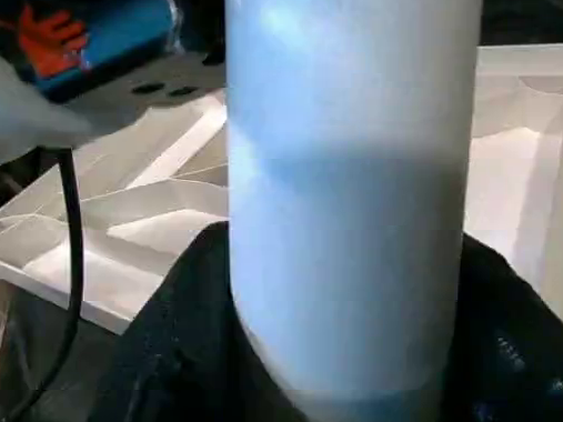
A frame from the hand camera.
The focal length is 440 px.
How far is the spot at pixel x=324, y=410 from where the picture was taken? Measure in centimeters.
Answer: 7.3 cm
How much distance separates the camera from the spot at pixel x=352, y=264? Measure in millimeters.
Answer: 66 mm
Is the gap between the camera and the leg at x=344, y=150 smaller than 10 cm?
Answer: yes
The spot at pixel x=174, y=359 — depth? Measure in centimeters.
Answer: 6.5 cm
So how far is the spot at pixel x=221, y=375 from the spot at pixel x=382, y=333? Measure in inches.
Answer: 1.0 in
